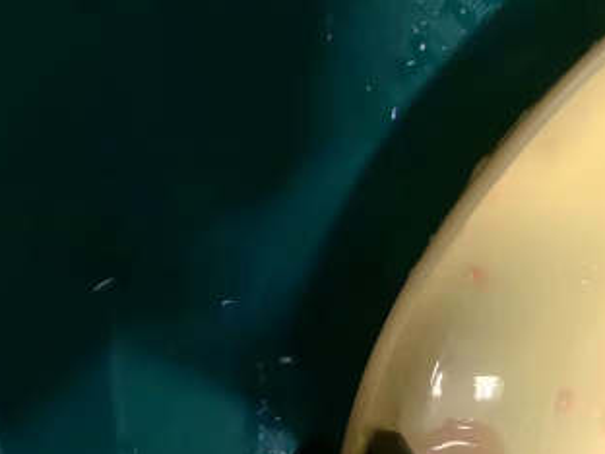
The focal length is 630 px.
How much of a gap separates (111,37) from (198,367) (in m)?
0.047

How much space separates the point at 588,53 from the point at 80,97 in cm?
6.3

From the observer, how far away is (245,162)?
8.2 cm

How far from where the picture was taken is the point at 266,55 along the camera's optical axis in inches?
3.02

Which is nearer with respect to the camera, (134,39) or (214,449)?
(134,39)

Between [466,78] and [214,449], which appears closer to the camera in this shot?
[466,78]

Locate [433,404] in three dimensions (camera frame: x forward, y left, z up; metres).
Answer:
(0.094, -0.020, -0.027)

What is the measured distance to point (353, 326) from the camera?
9.0cm

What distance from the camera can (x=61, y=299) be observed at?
0.284 ft

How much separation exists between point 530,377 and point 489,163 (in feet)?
0.113

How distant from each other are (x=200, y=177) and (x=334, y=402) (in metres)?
0.040

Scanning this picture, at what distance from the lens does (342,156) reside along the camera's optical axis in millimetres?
81

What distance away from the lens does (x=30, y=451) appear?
0.294 ft

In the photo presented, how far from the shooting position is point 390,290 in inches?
3.47

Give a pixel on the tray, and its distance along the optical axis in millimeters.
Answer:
(119, 181), 83 millimeters

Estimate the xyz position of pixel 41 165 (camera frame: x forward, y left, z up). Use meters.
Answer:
(0.079, 0.032, 0.007)

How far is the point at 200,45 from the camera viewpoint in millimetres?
76
